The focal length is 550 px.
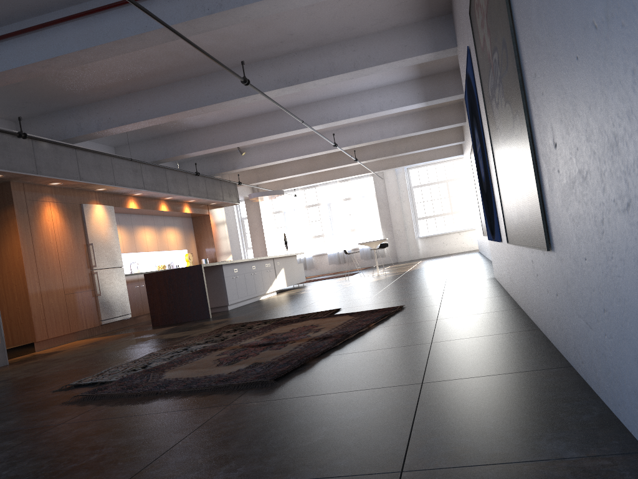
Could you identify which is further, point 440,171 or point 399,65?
point 440,171

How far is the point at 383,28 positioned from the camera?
8.27 metres

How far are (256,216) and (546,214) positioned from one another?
1870cm

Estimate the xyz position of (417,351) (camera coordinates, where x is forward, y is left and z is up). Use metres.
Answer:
(3.75, -0.51, -0.68)

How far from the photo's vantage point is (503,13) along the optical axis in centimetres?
301

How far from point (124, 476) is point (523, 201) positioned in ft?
8.77

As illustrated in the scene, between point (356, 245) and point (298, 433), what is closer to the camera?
point (298, 433)

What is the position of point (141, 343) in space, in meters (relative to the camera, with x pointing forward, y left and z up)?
(7.27, 2.65, -1.22)

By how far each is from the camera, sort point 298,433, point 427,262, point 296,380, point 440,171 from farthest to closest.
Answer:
point 440,171, point 427,262, point 296,380, point 298,433

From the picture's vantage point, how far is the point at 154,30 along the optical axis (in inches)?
237

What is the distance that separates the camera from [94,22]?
242 inches

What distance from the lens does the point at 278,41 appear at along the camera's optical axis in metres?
8.12

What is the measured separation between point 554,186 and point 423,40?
647 centimetres

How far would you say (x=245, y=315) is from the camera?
8958 mm

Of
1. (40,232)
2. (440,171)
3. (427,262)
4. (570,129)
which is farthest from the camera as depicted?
(440,171)

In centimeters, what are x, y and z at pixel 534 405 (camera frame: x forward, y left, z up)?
(225, -78, -63)

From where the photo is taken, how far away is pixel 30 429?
3.34 metres

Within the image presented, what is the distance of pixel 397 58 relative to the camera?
8326mm

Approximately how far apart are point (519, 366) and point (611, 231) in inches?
55.9

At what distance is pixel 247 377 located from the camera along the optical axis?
3.66 meters

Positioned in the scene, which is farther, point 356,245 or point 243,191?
point 356,245

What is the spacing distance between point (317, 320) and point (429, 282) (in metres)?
3.62

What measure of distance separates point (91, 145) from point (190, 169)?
12.4ft
